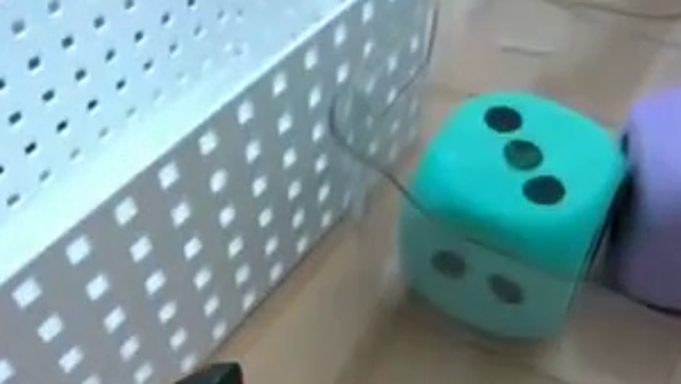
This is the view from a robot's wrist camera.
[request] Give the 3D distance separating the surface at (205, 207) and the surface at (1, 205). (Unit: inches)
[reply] approximately 5.9 inches
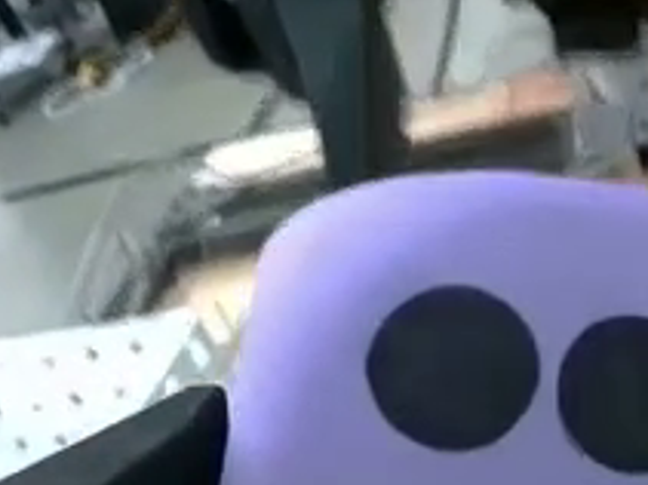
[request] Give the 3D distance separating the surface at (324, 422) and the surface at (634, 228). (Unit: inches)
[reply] approximately 1.5 inches
